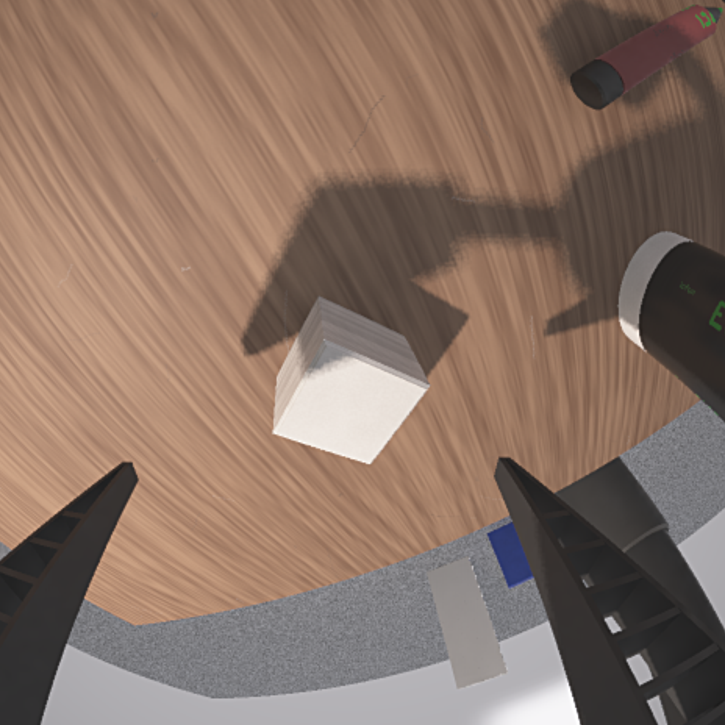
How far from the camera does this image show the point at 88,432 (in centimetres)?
14.3

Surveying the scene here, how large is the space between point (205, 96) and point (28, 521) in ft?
0.890

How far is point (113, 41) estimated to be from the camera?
71 mm

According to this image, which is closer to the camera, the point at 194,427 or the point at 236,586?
the point at 194,427

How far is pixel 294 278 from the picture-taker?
12.6 centimetres

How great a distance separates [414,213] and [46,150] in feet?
0.434

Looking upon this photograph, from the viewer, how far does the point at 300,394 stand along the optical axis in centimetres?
10.7

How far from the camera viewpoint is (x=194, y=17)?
0.075m

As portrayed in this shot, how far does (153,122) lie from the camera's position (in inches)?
3.56

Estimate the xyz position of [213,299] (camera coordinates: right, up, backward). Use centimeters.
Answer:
(-5.2, 2.3, -12.4)

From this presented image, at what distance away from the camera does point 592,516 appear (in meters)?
0.318

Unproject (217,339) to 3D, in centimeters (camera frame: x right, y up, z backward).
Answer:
(-5.3, 0.9, -13.2)

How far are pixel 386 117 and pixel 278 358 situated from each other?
93 millimetres

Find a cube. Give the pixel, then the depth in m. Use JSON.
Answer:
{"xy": [346, 383], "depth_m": 0.107}

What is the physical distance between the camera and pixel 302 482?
0.176 m

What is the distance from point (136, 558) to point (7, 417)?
0.419 ft

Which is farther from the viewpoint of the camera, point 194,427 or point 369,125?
point 194,427

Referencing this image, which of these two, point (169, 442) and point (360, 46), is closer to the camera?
point (360, 46)
